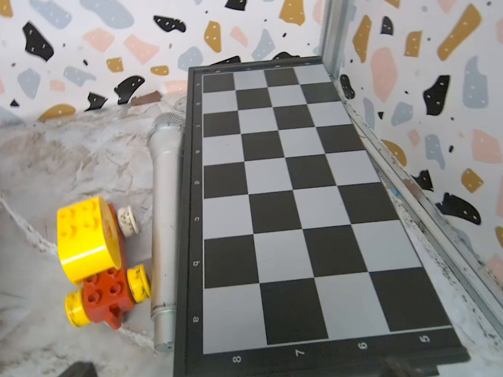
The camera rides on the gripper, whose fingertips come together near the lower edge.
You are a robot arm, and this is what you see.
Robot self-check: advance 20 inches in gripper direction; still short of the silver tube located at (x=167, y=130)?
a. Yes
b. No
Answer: b
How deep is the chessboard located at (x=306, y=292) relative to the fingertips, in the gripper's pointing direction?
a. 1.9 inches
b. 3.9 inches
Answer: b
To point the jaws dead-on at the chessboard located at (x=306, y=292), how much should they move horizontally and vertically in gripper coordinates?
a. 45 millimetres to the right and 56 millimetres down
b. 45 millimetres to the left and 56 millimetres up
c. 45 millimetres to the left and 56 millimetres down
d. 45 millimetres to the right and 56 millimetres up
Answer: a
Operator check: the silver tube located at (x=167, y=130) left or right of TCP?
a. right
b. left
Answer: b
